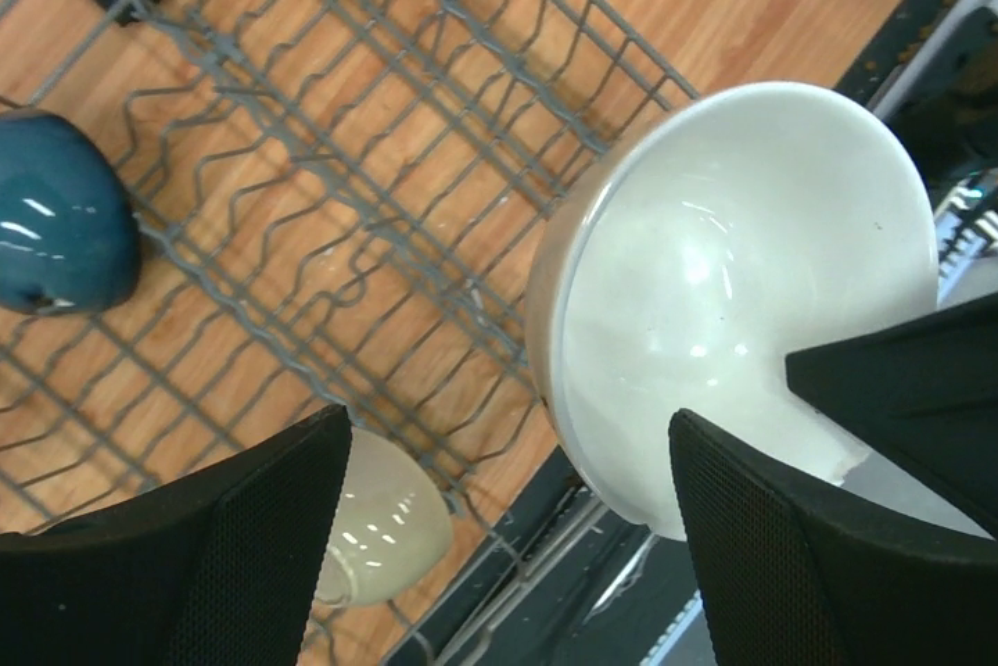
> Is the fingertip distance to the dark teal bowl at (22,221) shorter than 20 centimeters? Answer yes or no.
no
